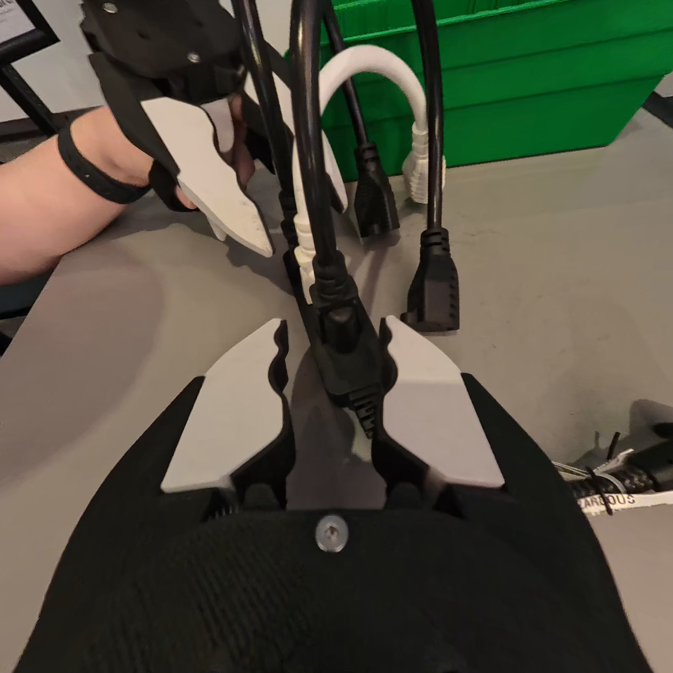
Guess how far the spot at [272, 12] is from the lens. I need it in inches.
roughly 73.5 inches
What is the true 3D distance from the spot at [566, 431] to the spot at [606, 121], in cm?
roughly 26.3 centimeters
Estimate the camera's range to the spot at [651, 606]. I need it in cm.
roughly 11.1 centimeters
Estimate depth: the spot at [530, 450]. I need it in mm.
roughly 68 millimeters
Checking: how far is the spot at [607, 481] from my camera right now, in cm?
roughly 11.5 centimeters
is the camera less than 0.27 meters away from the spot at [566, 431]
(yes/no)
yes
